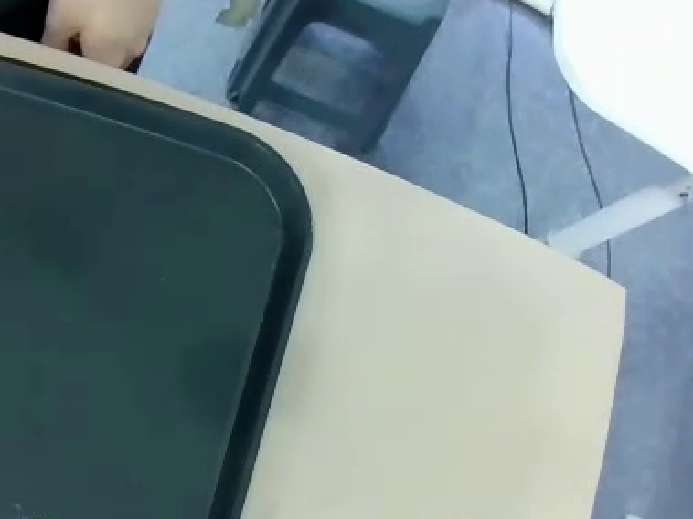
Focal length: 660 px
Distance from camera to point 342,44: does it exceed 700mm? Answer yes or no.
Yes
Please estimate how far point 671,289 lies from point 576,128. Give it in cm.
About 48.6cm
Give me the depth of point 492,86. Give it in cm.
About 158.0cm
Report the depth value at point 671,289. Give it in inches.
About 63.7in
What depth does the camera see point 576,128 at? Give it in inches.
About 64.7in
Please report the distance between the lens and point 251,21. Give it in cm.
About 140.1cm
